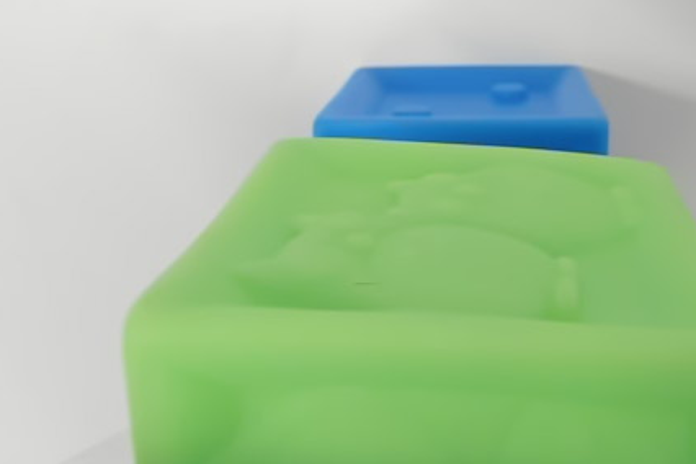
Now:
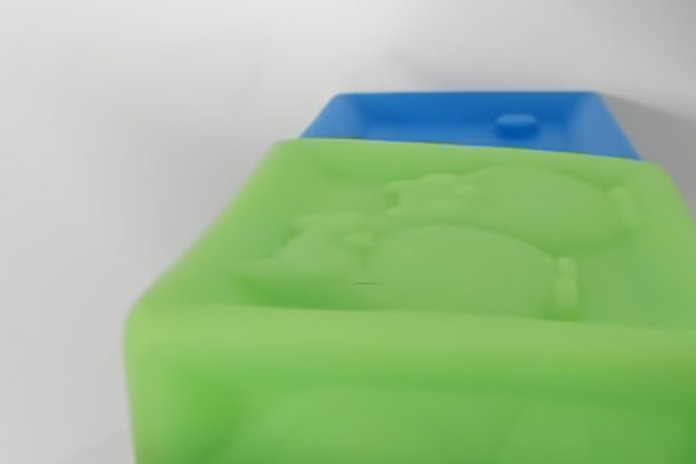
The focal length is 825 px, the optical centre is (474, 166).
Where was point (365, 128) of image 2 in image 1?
[380, 99]
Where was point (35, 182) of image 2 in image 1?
[105, 142]
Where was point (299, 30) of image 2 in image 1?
[328, 14]
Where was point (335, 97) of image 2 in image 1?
[358, 70]
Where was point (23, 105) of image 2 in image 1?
[96, 77]
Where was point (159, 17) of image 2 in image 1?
[211, 3]
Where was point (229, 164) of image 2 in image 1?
[268, 127]
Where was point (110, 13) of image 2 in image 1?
[170, 0]
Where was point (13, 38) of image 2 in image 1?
[89, 21]
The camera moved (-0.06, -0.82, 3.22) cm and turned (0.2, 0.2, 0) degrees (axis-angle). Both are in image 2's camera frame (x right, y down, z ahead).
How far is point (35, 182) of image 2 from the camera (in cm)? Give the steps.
In image 1: (105, 142)
Lens distortion: small
With the camera's turn undone = (105, 142) rotated by (-0.2, -0.2, 0) degrees = (102, 145)
Parallax in x = 102 − 35 = 67 px
Pixels from centre = 102 − 474 = -372 px
Depth = (focal length × move right − pixels from centre × move ahead) ÷ parallax = (825 × (-0.06) − (-372) × 3.22) ÷ 67 = (-49.5 − (-1197.84)) ÷ 67 = 1148.34 ÷ 67 = 17.1 cm
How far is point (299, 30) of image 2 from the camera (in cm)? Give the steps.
In image 1: (328, 14)
Lens distortion: small
With the camera's turn undone = (328, 14) rotated by (-0.2, -0.2, 0) degrees = (325, 17)
Parallax in x = 325 − 299 = 26 px
Pixels from centre = 325 − 474 = -149 px
Depth = (focal length × move right − pixels from centre × move ahead) ÷ parallax = (825 × (-0.06) − (-149) × 3.22) ÷ 26 = (-49.5 − (-479.78)) ÷ 26 = 430.28 ÷ 26 = 16.5 cm
